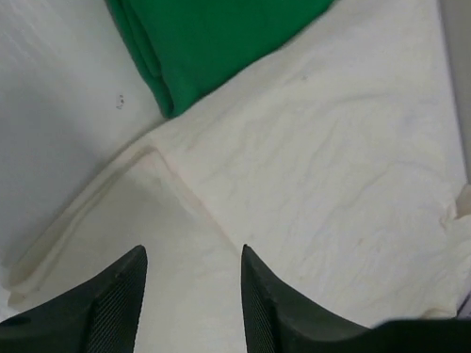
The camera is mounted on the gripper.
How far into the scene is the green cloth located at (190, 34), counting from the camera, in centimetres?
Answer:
18.9 cm
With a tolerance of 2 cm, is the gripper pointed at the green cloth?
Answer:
No
